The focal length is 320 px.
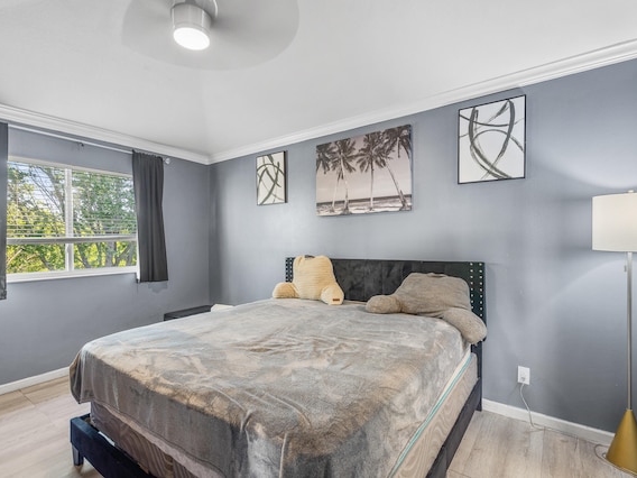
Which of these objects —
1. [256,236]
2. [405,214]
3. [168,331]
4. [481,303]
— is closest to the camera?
[168,331]

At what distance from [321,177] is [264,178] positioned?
846 mm

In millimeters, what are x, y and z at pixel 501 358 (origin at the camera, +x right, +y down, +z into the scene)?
(1383, 903, 2481)

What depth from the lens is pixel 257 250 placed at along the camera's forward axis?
404 centimetres

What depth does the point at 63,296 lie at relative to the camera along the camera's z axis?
3.12 meters

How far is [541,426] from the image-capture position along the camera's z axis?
229 cm

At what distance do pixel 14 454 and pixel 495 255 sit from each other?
349 centimetres

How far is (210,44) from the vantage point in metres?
1.93

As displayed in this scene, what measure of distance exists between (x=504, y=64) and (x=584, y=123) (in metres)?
0.66

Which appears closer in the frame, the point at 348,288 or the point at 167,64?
the point at 167,64

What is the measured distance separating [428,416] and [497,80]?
2347mm

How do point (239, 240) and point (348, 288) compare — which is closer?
point (348, 288)

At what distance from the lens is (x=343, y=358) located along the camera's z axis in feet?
4.93

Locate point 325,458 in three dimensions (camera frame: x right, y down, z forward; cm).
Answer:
(2, 60, 88)

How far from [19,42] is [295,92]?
1.76 metres

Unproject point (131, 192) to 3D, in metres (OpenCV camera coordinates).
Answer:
(-2.18, -0.54, 3.69)

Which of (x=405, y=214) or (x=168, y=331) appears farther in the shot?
(x=405, y=214)

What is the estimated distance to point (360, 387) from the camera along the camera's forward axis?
3.94ft

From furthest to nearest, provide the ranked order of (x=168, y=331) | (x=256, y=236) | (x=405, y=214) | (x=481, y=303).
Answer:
(x=256, y=236), (x=405, y=214), (x=481, y=303), (x=168, y=331)

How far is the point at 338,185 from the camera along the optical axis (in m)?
3.31

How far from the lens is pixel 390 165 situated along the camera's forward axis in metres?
2.99

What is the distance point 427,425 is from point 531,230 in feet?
5.40

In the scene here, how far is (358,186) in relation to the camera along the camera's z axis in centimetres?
317
